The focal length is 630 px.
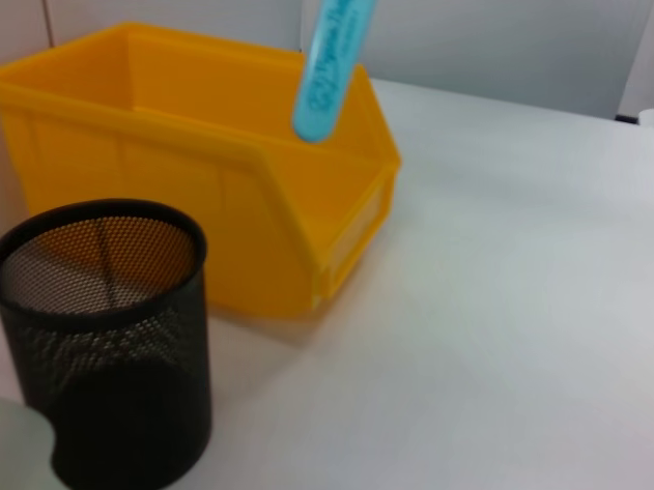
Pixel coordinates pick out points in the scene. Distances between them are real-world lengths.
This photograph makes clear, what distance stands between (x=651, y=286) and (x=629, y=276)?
1.5cm

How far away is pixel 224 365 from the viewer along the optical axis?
344mm

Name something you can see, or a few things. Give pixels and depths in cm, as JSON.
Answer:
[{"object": "yellow bin", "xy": [203, 162], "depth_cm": 31.8}, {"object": "pen holder", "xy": [105, 337], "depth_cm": 22.4}]

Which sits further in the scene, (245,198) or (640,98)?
(640,98)

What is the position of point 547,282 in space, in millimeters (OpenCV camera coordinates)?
(147, 25, 426)

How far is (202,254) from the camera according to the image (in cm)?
25.2

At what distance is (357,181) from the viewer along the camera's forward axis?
17.06 inches

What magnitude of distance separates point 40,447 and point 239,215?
0.144m

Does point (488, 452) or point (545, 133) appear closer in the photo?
point (488, 452)

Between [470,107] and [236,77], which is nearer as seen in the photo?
[236,77]

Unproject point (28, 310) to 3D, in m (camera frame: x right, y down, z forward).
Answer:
(-0.102, 0.022, 0.218)

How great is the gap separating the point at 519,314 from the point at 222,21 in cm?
40.3

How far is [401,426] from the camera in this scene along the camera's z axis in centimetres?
31.6

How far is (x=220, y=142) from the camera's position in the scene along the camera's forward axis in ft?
0.998

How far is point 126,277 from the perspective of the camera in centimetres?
30.0

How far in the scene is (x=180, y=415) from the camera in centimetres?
27.0

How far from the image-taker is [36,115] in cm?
34.7

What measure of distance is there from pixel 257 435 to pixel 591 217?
33.1 cm
